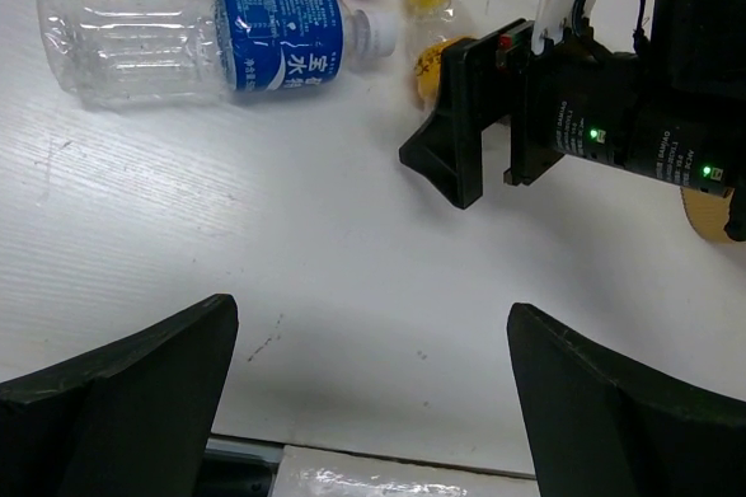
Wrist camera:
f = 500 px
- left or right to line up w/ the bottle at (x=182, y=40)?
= left
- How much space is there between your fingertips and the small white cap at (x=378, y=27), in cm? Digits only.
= 25.0
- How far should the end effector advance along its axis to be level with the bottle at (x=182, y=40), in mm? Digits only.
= 239
